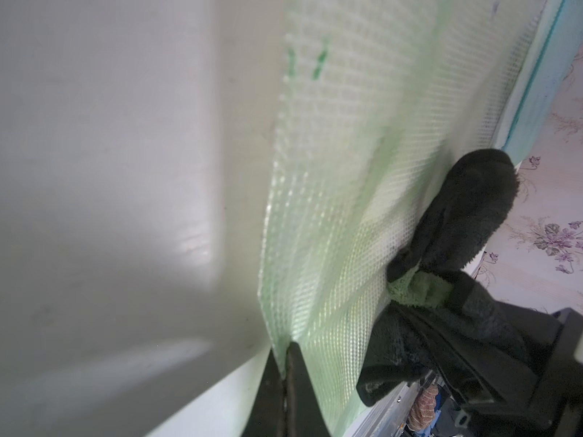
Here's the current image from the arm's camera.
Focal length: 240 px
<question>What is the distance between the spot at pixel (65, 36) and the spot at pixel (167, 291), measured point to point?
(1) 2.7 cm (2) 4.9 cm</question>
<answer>(2)</answer>
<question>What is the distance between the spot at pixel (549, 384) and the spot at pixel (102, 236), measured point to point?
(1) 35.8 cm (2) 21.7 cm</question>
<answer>(2)</answer>
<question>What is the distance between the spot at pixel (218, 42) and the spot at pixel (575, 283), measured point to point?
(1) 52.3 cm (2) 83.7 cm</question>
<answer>(2)</answer>
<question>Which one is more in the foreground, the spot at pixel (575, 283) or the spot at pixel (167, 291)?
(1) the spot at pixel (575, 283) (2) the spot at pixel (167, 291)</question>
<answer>(2)</answer>
